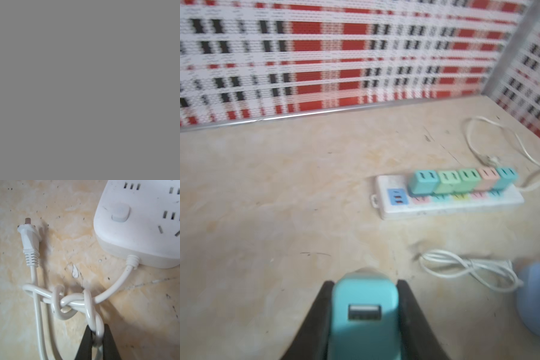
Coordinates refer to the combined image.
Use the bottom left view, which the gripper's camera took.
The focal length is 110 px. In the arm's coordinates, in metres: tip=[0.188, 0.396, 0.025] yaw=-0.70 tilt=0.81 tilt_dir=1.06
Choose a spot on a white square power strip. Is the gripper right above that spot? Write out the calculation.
White square power strip: at (155, 219)
Going straight down, the gripper lands at: (94, 331)
Error right in the picture: about 0.058 m
Error up in the picture: about 0.084 m
Picture right, in the arm's axes = (cos(yaw), sin(yaw)) = (cos(-0.70), sin(-0.70)) = (0.765, -0.644)
Picture up, in the arm's axes = (-sin(yaw), cos(yaw)) = (0.644, 0.765)
Move = error right * picture right + error up * picture up = 0.058 * (0.765, -0.644) + 0.084 * (0.644, 0.765) = (0.098, 0.027) m
Target = tip + move = (0.188, 0.396) + (0.098, 0.027) = (0.286, 0.423) m
Length of the move = sqrt(0.098^2 + 0.027^2) = 0.102 m
Lined up (within 0.02 m)? 0.102 >= 0.02, so no
